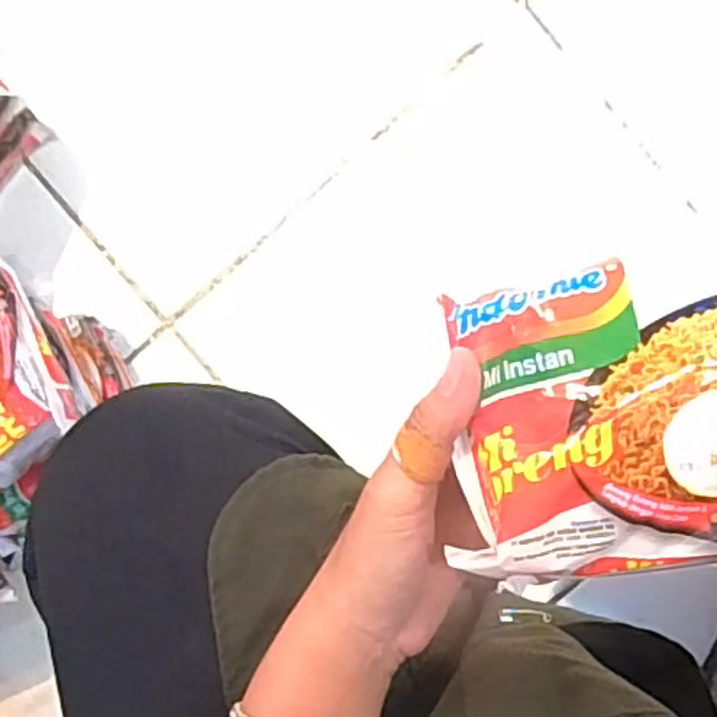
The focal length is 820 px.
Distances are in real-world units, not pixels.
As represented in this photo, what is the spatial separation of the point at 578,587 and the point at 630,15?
14.33 inches

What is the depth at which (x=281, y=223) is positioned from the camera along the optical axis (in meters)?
0.554

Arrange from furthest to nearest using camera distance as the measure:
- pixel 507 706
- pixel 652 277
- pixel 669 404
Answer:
pixel 652 277 > pixel 507 706 > pixel 669 404

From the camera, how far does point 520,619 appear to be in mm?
378

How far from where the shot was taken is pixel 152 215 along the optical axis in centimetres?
55.7

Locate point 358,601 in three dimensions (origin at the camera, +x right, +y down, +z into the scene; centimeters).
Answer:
(0.0, 9.1, 29.2)

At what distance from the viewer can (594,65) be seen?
55.0cm

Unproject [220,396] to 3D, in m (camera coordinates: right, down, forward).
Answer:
(-0.067, 0.021, 0.408)

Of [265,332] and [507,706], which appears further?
[265,332]

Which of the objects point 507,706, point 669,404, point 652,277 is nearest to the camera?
point 669,404

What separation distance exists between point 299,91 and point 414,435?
1.139 ft

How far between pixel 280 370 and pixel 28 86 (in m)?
0.228

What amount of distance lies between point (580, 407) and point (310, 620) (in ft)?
0.419

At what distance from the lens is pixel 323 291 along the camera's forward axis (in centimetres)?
55.1

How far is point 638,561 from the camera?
26.1 centimetres

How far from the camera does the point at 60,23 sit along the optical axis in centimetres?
55.9

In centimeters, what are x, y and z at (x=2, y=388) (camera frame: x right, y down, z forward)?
(-18.5, 2.0, 44.0)

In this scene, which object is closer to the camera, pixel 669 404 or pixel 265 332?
pixel 669 404

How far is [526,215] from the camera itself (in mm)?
547

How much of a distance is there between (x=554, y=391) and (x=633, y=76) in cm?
35.6

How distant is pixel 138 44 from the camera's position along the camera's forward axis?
564 mm

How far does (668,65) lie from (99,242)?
376mm

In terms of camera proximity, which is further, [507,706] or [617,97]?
[617,97]
